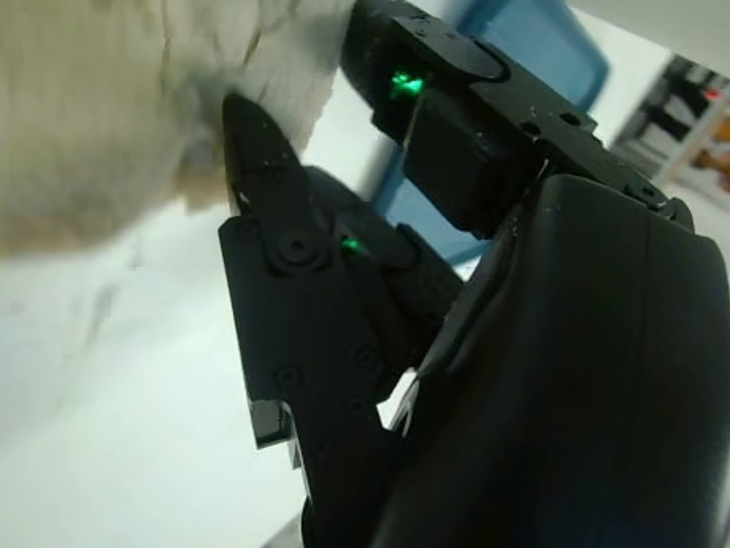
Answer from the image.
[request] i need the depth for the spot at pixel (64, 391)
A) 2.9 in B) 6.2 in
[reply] B
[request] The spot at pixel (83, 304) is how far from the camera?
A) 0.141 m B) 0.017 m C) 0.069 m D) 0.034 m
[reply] A
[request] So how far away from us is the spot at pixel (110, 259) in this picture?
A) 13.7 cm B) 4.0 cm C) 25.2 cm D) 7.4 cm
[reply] A
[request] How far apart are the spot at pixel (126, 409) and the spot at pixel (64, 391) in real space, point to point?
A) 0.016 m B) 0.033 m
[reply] B
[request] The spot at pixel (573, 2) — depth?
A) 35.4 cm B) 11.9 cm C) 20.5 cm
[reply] C
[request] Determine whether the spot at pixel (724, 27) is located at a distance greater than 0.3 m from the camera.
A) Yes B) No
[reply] B
